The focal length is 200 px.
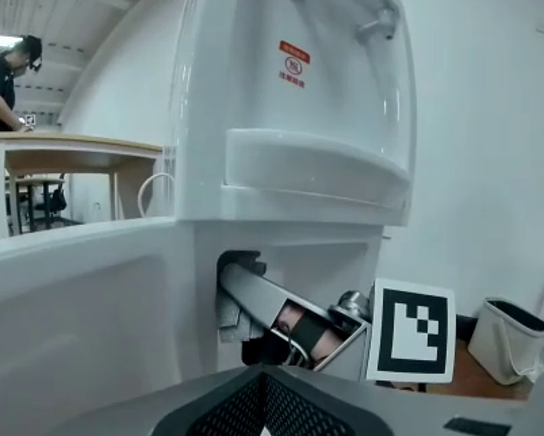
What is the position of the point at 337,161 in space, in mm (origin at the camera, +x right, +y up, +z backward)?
(45, 40, -141)

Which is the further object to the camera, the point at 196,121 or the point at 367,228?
the point at 367,228

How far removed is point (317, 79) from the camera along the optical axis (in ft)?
0.628

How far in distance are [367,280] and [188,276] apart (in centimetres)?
28.5

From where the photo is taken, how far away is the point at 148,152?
121.7 cm

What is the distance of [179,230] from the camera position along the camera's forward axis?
4.98 inches

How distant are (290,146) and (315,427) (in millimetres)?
142

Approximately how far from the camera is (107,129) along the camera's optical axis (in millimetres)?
1797

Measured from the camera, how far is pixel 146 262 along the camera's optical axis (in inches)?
4.08

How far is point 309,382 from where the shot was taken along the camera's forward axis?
7.1 centimetres

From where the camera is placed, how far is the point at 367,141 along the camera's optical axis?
22.7 centimetres

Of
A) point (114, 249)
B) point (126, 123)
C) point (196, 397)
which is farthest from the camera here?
point (126, 123)

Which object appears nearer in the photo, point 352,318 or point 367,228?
point 352,318

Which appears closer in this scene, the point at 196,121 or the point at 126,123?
the point at 196,121

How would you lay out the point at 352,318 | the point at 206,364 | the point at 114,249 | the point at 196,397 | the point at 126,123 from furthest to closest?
the point at 126,123 → the point at 206,364 → the point at 352,318 → the point at 114,249 → the point at 196,397

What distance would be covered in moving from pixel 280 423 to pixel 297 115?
0.726 feet

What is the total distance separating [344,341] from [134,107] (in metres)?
2.167

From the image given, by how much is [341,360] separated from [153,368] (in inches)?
5.29

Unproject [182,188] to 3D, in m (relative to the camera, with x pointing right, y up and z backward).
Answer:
(-0.053, 0.019, -0.118)

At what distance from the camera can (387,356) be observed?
97 mm

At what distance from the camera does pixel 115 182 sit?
157.7cm

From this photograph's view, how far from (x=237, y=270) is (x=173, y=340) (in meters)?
0.080

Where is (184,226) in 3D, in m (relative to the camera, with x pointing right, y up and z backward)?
(-0.058, -0.005, -0.131)
